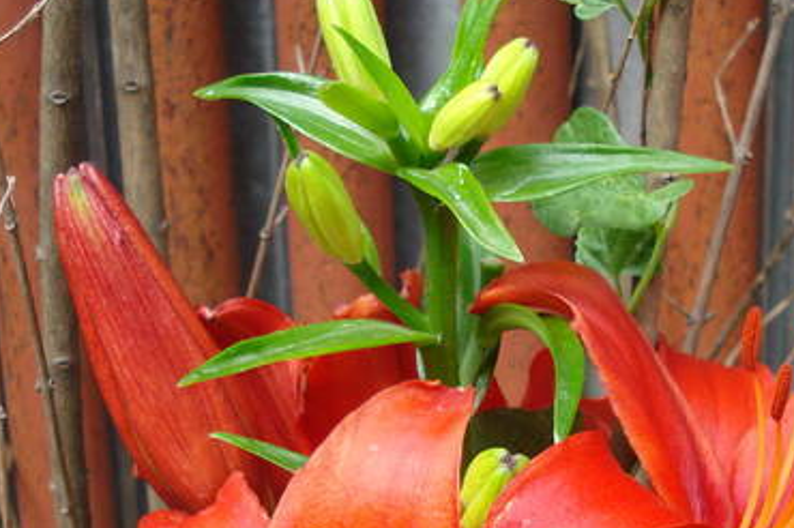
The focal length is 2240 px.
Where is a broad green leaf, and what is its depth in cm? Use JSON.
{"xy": [303, 346], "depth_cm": 45.2}
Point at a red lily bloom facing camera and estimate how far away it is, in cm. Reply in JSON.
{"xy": [786, 481], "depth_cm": 51.3}
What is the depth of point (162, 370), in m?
0.48
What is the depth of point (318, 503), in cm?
45.5
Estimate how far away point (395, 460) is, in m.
0.45
